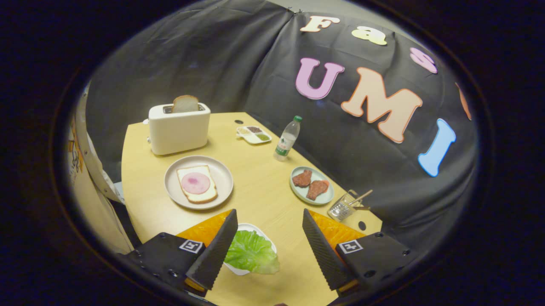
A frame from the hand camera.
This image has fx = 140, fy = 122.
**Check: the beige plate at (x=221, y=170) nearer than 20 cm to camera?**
no

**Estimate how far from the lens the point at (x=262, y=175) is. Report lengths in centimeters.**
53 cm

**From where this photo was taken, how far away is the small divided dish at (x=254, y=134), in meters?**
0.72 m

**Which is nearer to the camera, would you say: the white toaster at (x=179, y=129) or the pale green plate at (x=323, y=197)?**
the white toaster

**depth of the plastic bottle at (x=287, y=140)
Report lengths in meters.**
0.57 m

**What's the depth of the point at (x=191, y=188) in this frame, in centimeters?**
32 cm

